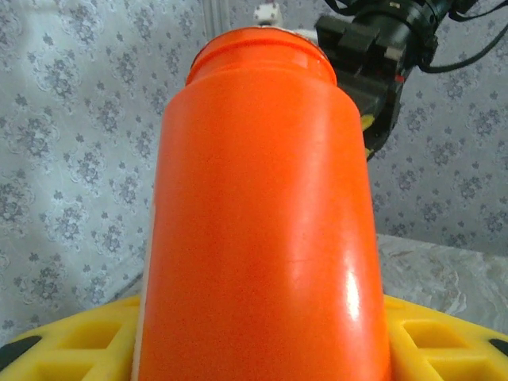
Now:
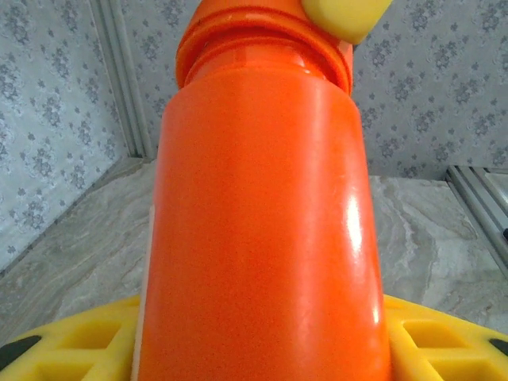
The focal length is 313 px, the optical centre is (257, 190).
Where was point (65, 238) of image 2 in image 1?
hidden
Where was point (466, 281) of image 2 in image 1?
out of view
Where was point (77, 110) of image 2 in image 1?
hidden
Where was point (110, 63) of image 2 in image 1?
hidden
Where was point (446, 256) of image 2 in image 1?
out of view
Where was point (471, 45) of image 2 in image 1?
out of view
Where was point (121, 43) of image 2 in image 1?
hidden
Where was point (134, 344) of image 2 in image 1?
on the gripper
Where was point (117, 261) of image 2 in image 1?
hidden
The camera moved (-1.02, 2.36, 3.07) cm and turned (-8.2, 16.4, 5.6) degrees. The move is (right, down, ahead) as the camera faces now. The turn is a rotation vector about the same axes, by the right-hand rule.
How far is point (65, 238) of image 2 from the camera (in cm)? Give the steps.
Same point in image 1: hidden, so can't triangulate
Depth by eye ≈ 50.2 cm
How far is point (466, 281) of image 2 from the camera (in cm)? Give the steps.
Same point in image 1: out of view, so can't triangulate
Depth by eye ≈ 42.8 cm
